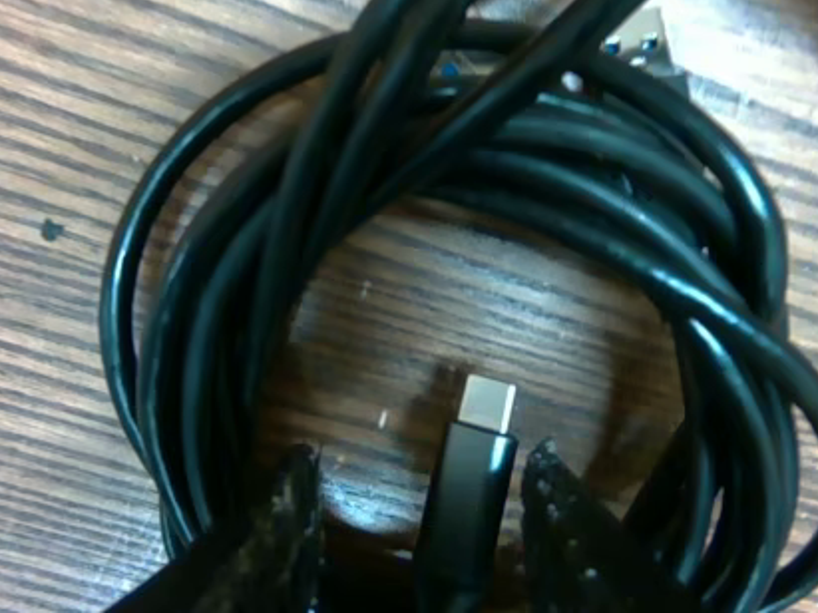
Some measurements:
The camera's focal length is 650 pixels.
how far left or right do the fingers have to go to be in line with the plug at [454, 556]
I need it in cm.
right: 0.4 centimeters
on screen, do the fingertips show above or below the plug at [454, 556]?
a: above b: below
a: above
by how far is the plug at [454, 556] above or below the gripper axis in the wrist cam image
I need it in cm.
down: 1.1 centimeters
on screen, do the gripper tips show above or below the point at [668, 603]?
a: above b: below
a: above
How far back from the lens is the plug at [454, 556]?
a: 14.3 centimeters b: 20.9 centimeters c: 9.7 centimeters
c: 9.7 centimeters
